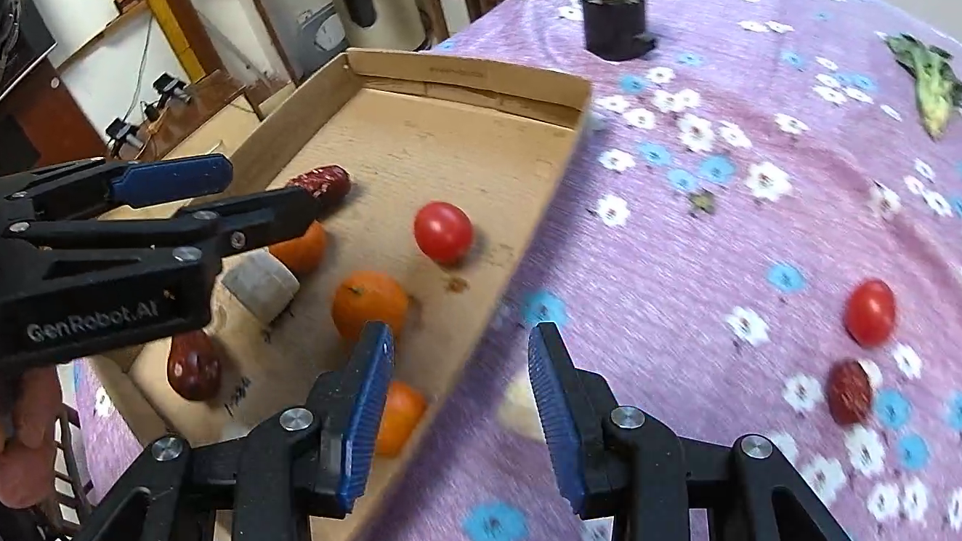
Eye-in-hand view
Question: Please say whether the red tomato seen at (x=443, y=231) is too wide for gripper fingers that open to 2 centimeters. (Y/N)
Answer: Y

Question: Hey, how would you shift the red tomato seen at (x=443, y=231) so it ends up where the tray seen at (x=483, y=136) is? Use the camera's left/right, up/down and forward/back. Measure in centimeters.
Answer: 2.4 right / 6.1 up / 7.6 forward

Question: Using the red tomato seen at (x=443, y=231) as the anchor, say whether the purple flowered cloth seen at (x=774, y=99) is right or left of it in the image.
Answer: right

